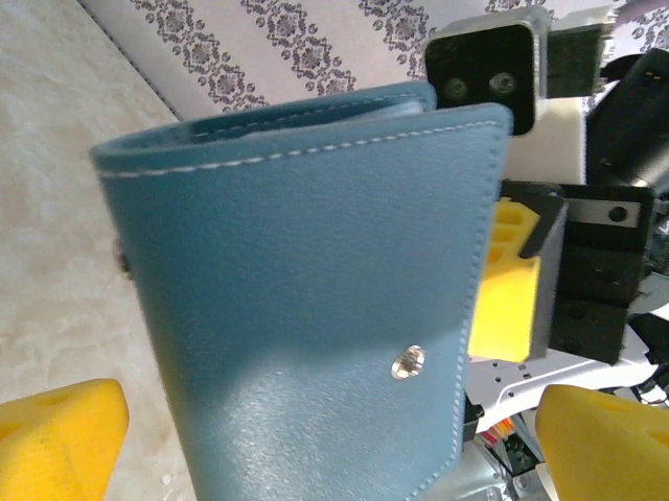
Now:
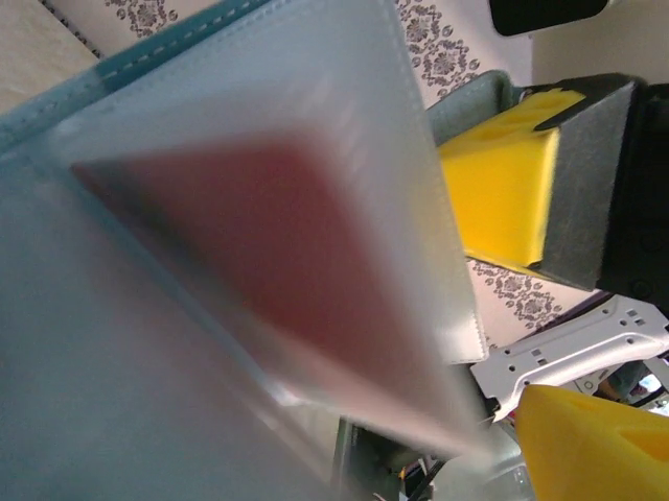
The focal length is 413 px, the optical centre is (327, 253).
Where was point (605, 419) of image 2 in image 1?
on the gripper
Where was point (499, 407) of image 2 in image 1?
[483, 414]
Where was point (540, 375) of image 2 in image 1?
[523, 388]
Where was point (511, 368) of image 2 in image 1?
[497, 380]
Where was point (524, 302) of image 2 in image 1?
hidden
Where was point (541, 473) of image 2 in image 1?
on the gripper
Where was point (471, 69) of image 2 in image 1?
hidden
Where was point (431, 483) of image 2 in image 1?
hidden
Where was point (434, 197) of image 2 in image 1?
moved
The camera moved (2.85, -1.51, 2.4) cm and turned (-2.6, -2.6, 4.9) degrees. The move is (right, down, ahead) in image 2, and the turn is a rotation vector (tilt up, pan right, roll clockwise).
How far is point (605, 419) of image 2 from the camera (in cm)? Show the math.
In image 1: it moves with the camera, so can't triangulate
Estimated depth ≈ 7.3 cm
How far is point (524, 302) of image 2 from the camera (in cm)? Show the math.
In image 1: hidden, so can't triangulate
Estimated depth ≈ 71.8 cm
